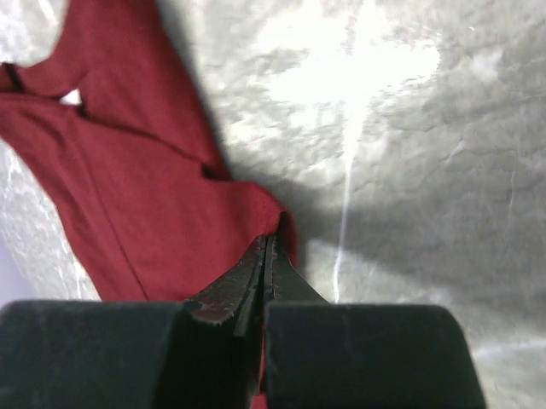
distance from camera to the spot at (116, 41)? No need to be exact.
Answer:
I'd say 15 centimetres.
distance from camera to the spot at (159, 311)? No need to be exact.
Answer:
Somewhere near 3 centimetres.
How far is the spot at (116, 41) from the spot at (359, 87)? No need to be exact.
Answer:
Best guess: 12 centimetres.
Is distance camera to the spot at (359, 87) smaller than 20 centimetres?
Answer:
yes
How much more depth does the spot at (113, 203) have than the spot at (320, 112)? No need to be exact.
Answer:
11 centimetres farther.
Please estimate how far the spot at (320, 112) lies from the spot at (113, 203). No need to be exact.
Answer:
Best guess: 18 centimetres.
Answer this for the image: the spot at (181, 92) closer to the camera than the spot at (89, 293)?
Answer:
yes
